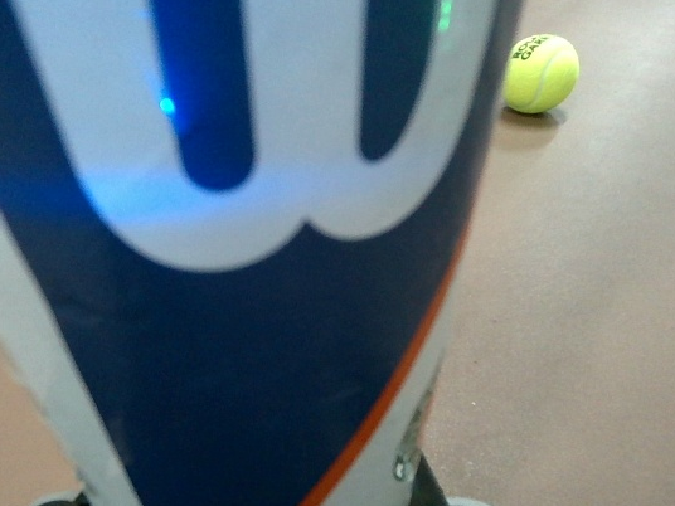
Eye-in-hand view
**What distance lies between the yellow tennis ball and the tips of the gripper? Use cm. Round it. Digits only.**
43

